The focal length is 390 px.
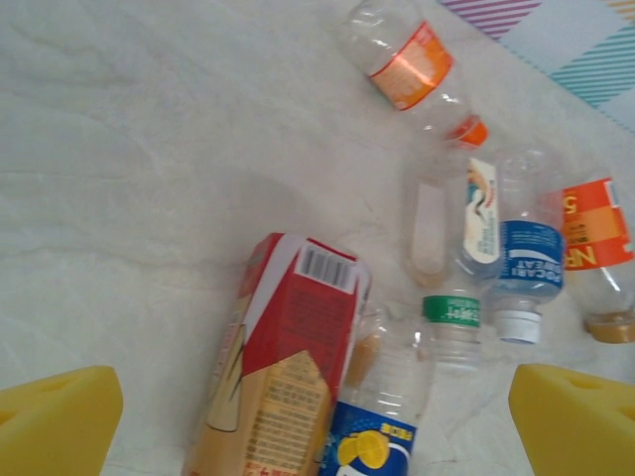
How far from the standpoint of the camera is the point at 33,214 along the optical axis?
215mm

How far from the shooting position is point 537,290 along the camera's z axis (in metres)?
0.29

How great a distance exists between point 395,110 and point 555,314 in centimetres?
24.5

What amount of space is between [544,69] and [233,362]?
1.648 ft

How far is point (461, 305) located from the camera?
0.26 meters

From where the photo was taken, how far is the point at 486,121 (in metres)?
0.39

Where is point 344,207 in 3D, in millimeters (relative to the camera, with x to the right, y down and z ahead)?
(25, -24, 299)

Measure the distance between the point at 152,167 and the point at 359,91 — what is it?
18.4cm

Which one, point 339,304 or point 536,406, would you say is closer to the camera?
point 536,406

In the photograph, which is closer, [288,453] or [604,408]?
[604,408]

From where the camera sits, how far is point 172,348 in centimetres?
22.8

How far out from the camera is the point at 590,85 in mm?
476

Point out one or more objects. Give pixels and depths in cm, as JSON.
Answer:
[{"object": "red-labelled bottle", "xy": [595, 230], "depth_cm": 33.8}]

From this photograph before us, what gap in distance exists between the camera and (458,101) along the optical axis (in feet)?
1.04

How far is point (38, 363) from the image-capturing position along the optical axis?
0.20m

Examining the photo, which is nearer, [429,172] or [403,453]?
[403,453]

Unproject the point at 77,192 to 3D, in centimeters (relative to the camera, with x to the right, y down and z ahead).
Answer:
(-13.7, -2.7, 22.6)

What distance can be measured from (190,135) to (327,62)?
13.7 centimetres
